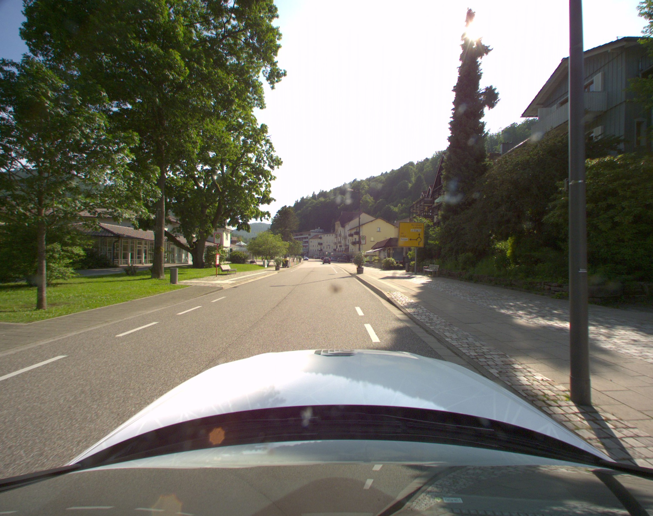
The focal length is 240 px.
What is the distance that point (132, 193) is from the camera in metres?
8.12

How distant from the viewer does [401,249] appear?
4169 centimetres

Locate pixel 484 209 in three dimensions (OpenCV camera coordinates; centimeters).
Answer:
(836, -251, 1328)

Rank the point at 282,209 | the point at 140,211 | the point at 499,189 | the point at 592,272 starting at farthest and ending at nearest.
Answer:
1. the point at 282,209
2. the point at 499,189
3. the point at 140,211
4. the point at 592,272

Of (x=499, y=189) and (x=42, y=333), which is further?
(x=499, y=189)

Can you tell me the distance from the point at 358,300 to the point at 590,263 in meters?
8.95

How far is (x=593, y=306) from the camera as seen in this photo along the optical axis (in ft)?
22.1

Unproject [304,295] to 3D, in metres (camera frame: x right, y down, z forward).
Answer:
(-1.06, 1.58, 9.95)

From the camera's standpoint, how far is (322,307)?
7654mm

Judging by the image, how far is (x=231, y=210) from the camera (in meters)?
32.1

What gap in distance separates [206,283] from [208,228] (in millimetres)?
13051

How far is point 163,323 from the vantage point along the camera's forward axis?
5.93 m

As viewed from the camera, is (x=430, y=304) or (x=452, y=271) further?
(x=452, y=271)

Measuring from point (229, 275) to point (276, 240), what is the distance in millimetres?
22112

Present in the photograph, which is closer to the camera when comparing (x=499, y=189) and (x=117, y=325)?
(x=117, y=325)

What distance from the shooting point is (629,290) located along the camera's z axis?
7.11m

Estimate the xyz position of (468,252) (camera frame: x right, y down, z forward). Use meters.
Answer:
(8.57, -0.22, 15.23)

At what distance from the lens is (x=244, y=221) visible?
3396 cm

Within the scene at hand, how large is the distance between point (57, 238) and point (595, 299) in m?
19.7

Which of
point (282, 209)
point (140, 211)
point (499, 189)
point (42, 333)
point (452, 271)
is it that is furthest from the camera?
point (282, 209)

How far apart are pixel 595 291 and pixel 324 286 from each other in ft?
33.3

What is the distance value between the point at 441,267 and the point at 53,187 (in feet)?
63.8

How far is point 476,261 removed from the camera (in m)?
16.3
